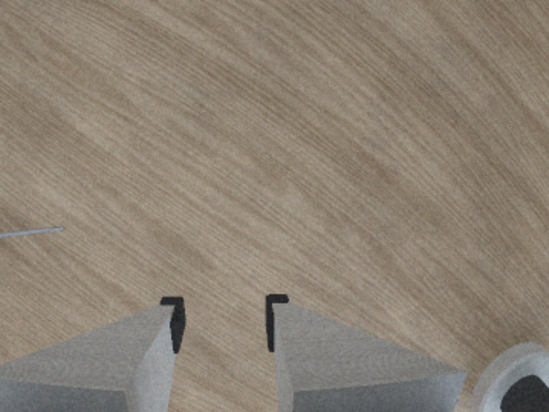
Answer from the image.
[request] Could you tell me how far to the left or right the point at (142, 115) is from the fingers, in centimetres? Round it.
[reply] left 5 cm
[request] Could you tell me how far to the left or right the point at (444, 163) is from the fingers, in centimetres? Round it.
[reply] right 14 cm
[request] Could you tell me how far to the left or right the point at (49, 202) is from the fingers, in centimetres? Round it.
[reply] left 12 cm
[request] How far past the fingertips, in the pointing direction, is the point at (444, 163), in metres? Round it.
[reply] 0.13 m
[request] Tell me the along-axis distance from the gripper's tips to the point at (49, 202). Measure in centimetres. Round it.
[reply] 13 cm
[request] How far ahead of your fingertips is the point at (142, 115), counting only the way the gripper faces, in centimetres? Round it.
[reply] 13 cm
